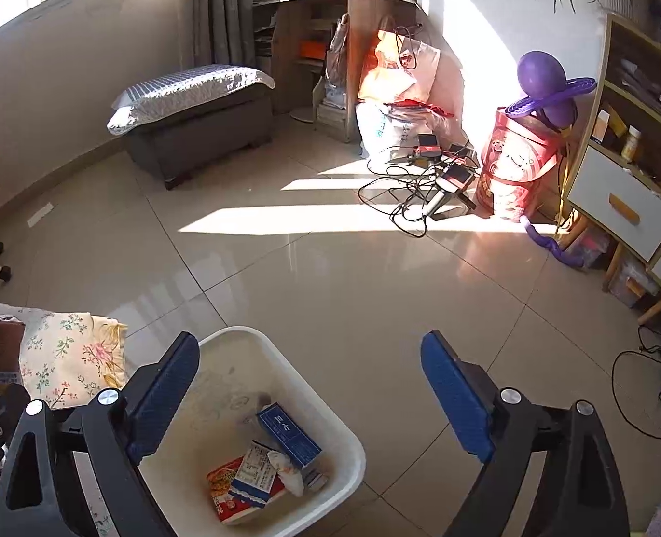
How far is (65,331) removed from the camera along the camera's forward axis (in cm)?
28.5

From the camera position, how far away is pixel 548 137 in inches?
25.68

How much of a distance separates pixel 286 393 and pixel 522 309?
62.9 centimetres

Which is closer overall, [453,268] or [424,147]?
[453,268]

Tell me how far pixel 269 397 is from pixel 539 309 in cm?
69.3

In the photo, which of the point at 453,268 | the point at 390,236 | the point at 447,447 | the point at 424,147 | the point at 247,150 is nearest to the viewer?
the point at 447,447

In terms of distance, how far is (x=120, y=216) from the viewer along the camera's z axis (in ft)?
2.89

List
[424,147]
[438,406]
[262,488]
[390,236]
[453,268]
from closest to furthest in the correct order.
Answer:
[262,488] < [438,406] < [453,268] < [390,236] < [424,147]

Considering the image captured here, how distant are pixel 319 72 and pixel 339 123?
0.47 meters

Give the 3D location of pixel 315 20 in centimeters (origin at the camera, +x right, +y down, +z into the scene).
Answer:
(-5.6, -136.7, 122.8)

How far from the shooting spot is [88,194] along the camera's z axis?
3.265ft

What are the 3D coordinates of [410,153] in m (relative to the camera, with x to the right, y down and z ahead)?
(0.323, -0.449, 1.089)

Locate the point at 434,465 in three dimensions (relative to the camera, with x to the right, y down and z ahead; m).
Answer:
(0.190, 0.349, 0.420)

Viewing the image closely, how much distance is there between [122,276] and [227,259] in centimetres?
32.3

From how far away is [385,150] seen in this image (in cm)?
108.1

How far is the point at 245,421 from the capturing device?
0.42m

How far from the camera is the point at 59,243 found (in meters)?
0.78

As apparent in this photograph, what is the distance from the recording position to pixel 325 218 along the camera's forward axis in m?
0.87

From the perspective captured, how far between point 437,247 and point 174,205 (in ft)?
2.82

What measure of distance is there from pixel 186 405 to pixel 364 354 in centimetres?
35.8

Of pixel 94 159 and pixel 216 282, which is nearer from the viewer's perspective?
pixel 216 282

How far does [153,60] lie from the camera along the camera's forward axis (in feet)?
3.72
